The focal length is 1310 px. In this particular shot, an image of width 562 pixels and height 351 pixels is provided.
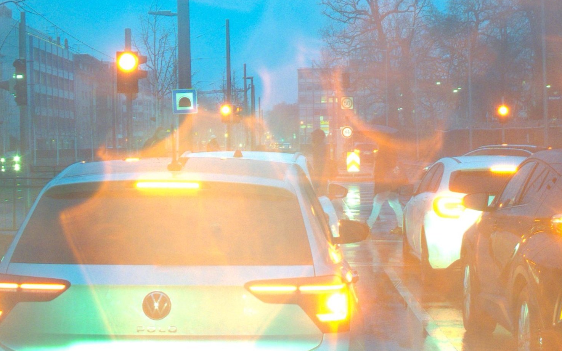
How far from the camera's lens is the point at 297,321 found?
17.0ft

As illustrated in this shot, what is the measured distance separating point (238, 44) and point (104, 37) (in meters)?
3.24

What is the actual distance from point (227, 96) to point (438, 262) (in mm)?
18575

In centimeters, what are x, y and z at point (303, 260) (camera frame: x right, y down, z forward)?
(9, 34, 519)

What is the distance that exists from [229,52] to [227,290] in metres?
26.9

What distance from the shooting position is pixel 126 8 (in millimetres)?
31520

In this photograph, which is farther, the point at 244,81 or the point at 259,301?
the point at 244,81

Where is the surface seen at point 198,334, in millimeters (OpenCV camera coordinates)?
(-323, 620, 5148)

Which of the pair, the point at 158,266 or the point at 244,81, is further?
the point at 244,81

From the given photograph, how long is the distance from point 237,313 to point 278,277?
22 centimetres

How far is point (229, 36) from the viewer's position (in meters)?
31.7

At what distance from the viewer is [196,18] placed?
3174 centimetres

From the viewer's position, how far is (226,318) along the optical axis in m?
5.16

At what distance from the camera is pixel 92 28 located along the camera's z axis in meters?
31.4

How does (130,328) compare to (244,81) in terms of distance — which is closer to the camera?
(130,328)

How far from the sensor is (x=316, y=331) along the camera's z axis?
522 cm

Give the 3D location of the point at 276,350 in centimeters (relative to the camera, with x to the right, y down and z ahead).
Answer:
(-2, 69, 518)

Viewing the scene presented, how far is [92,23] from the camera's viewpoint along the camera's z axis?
31402mm

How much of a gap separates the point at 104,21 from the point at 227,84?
3.31 metres

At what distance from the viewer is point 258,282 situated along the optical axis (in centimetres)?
518

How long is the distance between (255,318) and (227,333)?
0.41 ft
